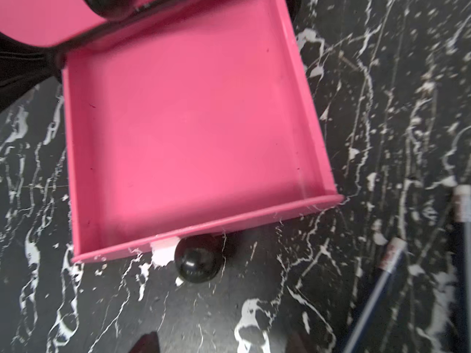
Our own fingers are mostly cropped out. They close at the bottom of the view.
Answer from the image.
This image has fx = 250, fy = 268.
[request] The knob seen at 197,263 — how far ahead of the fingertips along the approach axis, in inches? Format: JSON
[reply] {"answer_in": 2.2}
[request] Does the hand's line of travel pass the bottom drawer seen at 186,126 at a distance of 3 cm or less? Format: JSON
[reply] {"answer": false}
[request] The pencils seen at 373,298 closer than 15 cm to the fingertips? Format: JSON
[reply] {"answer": true}
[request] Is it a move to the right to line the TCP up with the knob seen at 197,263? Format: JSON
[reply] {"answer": false}
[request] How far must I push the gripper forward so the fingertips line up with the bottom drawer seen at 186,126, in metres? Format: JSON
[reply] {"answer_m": 0.139}
